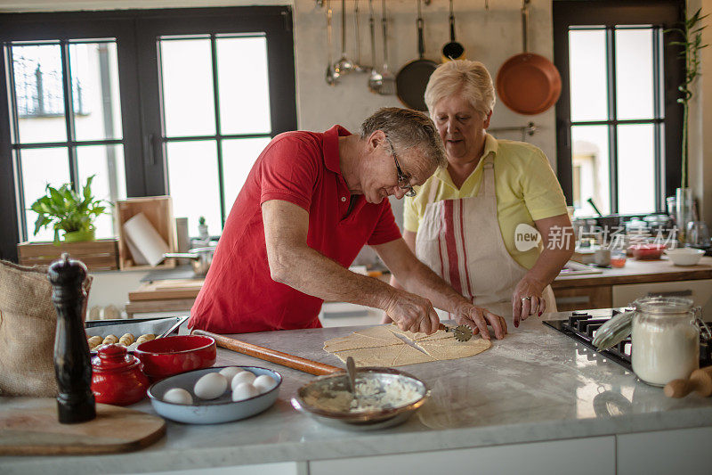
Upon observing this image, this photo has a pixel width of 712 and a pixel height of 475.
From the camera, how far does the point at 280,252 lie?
1.43m

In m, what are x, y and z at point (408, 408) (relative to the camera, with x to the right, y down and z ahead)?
(0.09, 0.28, 1.01)

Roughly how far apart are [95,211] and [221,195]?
705 mm

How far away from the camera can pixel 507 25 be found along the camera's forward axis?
3.56m

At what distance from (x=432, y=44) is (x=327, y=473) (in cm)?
297

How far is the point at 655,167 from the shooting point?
391 cm

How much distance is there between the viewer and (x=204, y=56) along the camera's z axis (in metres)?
3.62

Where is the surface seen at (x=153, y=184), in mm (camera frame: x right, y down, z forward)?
(-1201, -317, 3621)

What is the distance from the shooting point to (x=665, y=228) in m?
3.71

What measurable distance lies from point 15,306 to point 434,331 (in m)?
0.90

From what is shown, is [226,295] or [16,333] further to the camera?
[226,295]

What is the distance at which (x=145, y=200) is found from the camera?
351 centimetres

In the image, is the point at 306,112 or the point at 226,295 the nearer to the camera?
the point at 226,295

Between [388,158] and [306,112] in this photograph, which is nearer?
[388,158]

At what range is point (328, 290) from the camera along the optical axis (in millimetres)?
1440

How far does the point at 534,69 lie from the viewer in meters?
3.55

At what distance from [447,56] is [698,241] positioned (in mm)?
1775

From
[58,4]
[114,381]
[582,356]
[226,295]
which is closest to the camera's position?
[114,381]

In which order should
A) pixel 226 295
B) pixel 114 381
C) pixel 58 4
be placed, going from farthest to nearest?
pixel 58 4
pixel 226 295
pixel 114 381

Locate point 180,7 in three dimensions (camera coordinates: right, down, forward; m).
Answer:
(-1.01, -1.32, 3.51)

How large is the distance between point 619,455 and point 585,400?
0.11 meters

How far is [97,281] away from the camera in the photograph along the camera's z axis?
344cm

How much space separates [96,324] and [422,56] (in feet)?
8.00
